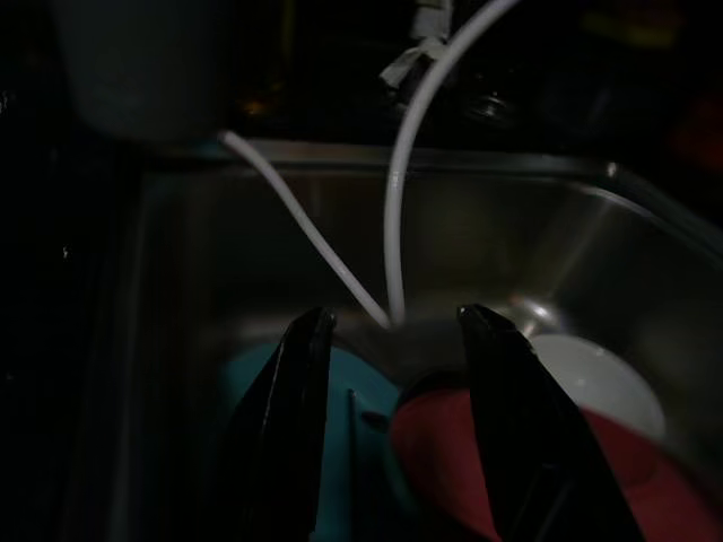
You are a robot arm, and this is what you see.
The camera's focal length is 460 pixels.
the depth at the spot at <120, 287>? In inches, please. Format: JSON

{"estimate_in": 9.9}

For my depth test, please say which of the spot at <598, 348> and the spot at <355, 163> is the farther object. Format: JSON

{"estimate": "spot at <598, 348>"}

Which is at a greater distance from the camera, the spot at <99, 383> or the spot at <131, 87>? Format: JSON

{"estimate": "spot at <131, 87>"}

Give me the range from the camera to the spot at <706, 247>. In inches, please. Format: JSON

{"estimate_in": 17.5}

distance from camera to the spot at <217, 334>? In inches, please. Format: JSON

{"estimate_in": 17.2}

